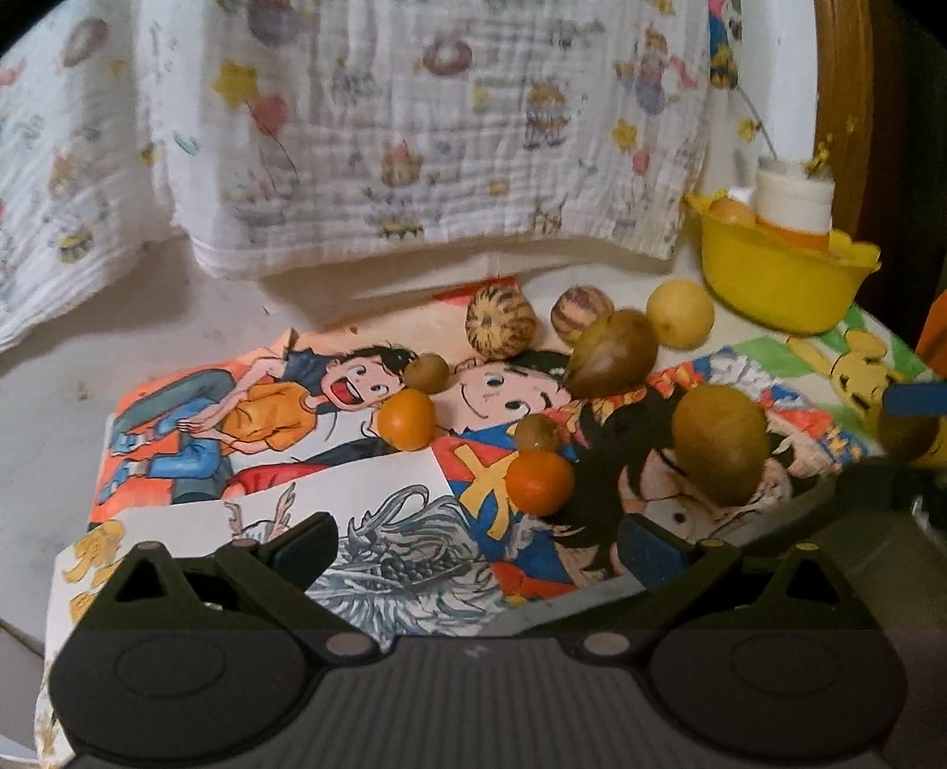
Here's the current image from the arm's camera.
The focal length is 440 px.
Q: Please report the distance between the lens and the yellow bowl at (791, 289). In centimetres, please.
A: 30.0 centimetres
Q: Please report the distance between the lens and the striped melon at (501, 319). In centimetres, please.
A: 29.4 centimetres
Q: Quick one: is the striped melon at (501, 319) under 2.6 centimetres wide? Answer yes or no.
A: no
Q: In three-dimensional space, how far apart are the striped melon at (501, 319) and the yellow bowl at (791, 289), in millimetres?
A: 260 millimetres
